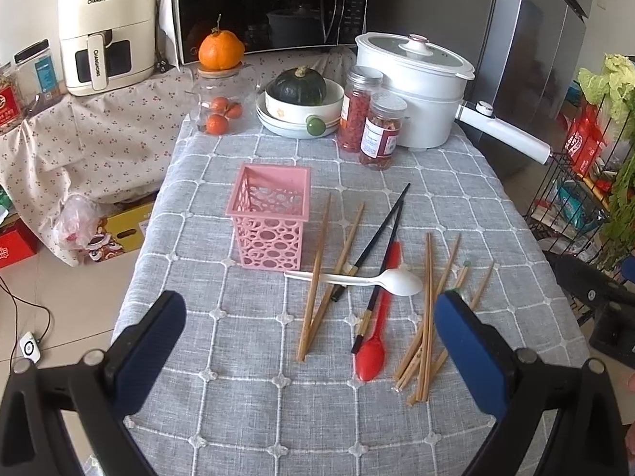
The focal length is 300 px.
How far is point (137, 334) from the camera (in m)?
0.07
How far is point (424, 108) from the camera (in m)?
0.46
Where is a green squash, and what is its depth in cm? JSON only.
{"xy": [298, 86], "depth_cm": 49.1}
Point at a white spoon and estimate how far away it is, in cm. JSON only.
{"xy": [397, 282], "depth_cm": 31.0}
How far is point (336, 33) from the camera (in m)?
0.62
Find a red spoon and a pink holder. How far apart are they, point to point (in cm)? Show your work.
Red spoon: at (370, 358), depth ≈ 25.8 cm
Pink holder: at (269, 204), depth ≈ 35.0 cm
Gap across the image ≈ 18.5 cm
Depth gap = 35.0 − 25.8 = 9.2 cm
Distance = √(gap across the image² + depth gap²) = √(18.5² + 9.2²) = 20.7 cm
